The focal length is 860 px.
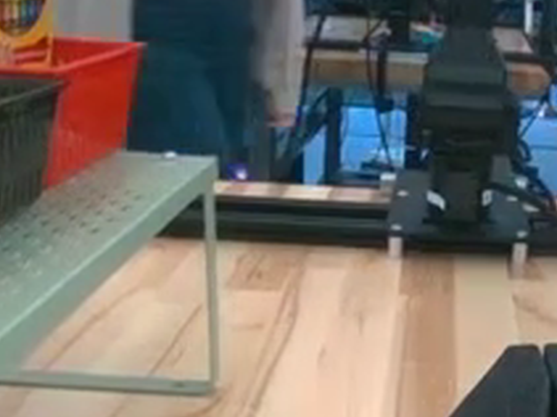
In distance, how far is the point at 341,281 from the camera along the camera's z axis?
68.0 centimetres

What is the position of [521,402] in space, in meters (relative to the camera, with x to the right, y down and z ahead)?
(0.024, 0.020, 0.083)

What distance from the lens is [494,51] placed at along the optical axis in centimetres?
67.7

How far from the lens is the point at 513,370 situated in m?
0.092

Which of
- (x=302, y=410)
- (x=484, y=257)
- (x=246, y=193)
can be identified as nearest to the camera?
(x=302, y=410)

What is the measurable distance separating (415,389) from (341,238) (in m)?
0.277

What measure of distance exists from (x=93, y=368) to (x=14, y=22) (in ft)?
0.711

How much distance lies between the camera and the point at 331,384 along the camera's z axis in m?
0.523

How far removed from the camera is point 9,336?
0.916 feet

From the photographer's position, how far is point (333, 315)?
2.029ft

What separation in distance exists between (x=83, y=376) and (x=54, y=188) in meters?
0.163

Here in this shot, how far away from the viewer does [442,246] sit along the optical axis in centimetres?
74.2

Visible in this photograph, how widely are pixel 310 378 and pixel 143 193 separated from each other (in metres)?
0.174

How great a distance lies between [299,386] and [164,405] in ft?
0.252

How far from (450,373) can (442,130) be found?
0.841 ft

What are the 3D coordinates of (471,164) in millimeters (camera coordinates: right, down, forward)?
(166, -38, 724)

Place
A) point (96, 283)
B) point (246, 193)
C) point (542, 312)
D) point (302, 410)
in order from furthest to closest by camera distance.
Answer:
point (246, 193), point (542, 312), point (302, 410), point (96, 283)

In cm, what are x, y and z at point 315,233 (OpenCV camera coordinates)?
(3.6, 2.3, 77.7)

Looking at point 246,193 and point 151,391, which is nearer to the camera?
point 151,391

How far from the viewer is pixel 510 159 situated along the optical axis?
76.0 centimetres

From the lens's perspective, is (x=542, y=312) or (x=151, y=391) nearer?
(x=151, y=391)

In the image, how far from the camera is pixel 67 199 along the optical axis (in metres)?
0.405
